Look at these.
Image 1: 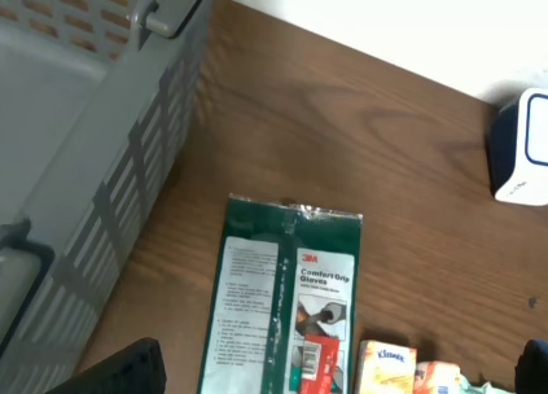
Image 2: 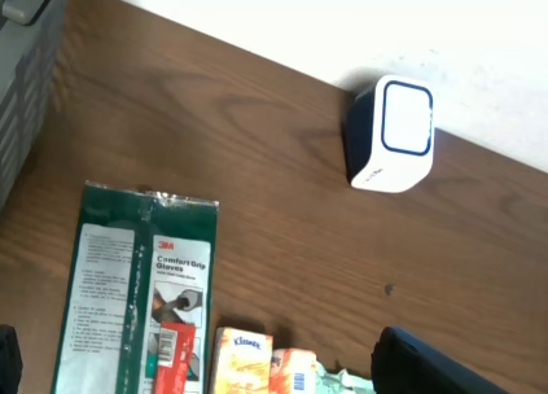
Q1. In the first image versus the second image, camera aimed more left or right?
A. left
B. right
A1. A.

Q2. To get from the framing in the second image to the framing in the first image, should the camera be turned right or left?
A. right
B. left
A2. B.

